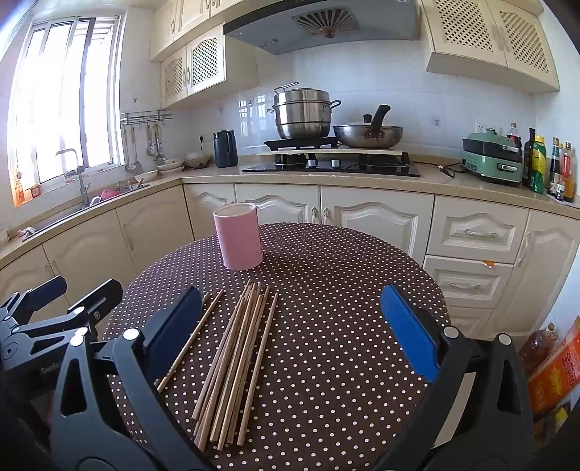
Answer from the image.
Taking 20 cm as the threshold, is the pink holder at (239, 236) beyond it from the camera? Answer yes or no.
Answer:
Yes.
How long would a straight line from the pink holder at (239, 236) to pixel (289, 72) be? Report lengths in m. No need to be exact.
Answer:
Around 1.28 m.
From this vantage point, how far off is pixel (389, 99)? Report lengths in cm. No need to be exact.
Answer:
Around 101 cm.
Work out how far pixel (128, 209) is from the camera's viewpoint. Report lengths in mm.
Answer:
Around 867 mm.
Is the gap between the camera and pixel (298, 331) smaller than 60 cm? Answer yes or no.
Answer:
Yes.
